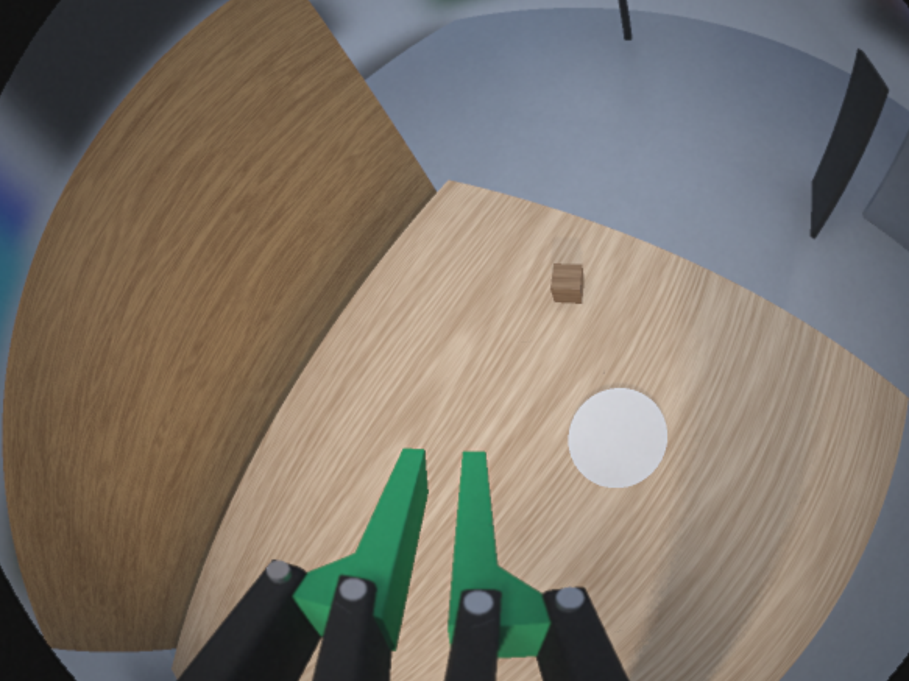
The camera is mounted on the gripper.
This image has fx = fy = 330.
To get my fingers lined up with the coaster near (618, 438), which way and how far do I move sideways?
About 15 centimeters right, I think.

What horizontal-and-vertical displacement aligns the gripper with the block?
Move 10 centimeters right and 3 centimeters up.

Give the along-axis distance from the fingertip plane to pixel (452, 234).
Around 42 centimeters to go.

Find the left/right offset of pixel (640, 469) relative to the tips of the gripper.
I'd say 16 centimeters right.

